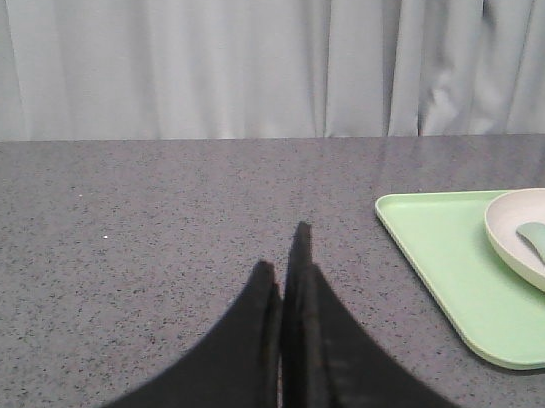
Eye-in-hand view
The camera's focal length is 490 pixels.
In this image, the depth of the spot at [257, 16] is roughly 71 cm.
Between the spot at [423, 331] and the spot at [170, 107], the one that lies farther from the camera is the spot at [170, 107].
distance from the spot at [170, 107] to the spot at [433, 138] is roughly 43 cm
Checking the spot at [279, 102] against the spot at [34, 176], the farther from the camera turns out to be the spot at [279, 102].
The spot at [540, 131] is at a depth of 86 cm.
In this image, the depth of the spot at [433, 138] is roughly 82 cm.
